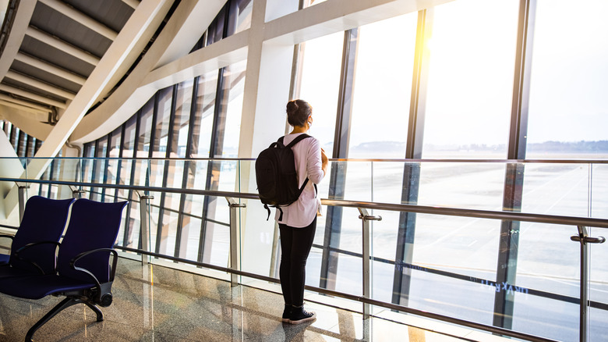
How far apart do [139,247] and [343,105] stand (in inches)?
144

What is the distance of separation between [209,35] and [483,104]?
8.12m

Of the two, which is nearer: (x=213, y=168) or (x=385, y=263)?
(x=385, y=263)

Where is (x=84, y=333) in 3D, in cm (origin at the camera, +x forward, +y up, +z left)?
(299, -107, 146)

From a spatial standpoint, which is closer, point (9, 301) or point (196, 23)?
point (9, 301)

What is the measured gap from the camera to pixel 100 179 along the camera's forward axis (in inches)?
257

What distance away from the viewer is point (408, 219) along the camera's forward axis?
3.73 metres

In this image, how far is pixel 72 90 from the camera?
1664 cm

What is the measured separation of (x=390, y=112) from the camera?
6.32 meters

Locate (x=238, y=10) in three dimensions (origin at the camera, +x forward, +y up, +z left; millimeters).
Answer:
(10453, 3725, 1514)

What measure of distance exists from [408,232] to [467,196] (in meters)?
1.00

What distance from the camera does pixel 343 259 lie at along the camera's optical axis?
3861 mm

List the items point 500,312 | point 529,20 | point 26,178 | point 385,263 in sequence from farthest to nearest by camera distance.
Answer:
point 26,178 > point 529,20 > point 385,263 > point 500,312

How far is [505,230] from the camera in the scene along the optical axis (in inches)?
124

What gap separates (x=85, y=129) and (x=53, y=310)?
14.4 m

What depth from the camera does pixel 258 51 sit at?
25.7 ft

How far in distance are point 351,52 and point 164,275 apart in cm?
446

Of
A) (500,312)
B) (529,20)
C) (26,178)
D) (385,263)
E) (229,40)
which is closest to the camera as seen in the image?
(500,312)

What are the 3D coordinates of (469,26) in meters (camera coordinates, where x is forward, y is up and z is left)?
(5.57, 1.78, -2.05)

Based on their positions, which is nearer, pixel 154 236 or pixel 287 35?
pixel 154 236

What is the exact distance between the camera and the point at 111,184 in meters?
5.17

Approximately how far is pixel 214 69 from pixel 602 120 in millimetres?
8270

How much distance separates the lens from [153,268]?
5.02 metres
